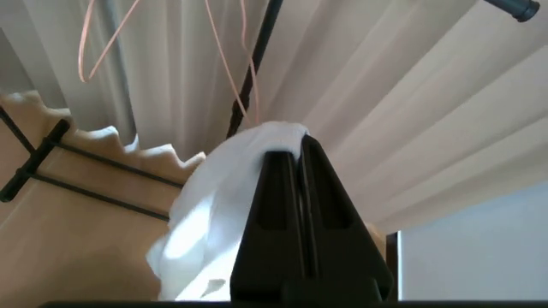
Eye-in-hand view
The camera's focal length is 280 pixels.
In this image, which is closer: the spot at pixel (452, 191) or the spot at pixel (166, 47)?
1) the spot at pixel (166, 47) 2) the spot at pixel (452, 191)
1) the spot at pixel (166, 47)
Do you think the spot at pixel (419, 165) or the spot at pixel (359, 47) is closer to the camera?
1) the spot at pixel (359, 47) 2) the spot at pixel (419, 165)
1) the spot at pixel (359, 47)
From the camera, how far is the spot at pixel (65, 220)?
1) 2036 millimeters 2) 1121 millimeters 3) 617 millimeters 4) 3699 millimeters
2) 1121 millimeters
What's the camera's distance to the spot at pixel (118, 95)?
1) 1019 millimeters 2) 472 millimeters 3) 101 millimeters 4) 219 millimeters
1) 1019 millimeters
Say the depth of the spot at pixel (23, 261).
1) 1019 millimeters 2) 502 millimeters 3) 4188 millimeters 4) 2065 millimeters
1) 1019 millimeters
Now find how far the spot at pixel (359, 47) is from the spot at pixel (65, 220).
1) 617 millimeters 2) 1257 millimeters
2) 1257 millimeters
